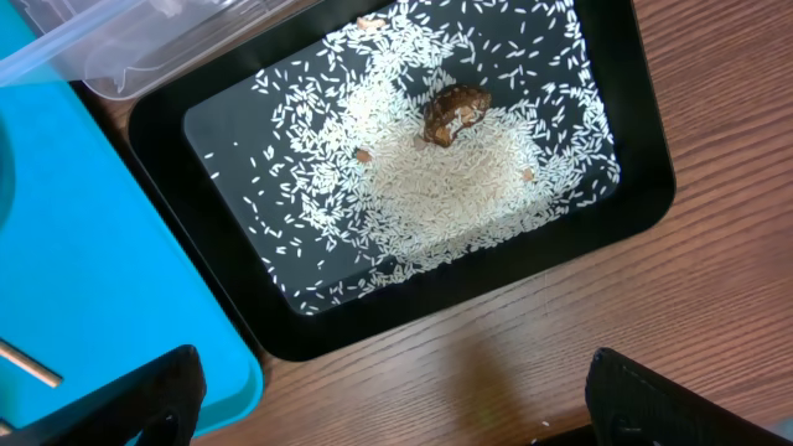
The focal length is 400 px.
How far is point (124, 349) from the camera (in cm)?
31.4
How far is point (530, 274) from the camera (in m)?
0.254
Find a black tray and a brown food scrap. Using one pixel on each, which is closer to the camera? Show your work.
Black tray: at (299, 336), depth ≈ 28.8 cm
Brown food scrap: at (461, 100), depth ≈ 23.0 cm
Comparison: 23.0 < 28.8
Answer: brown food scrap
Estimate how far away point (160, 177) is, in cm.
23.4
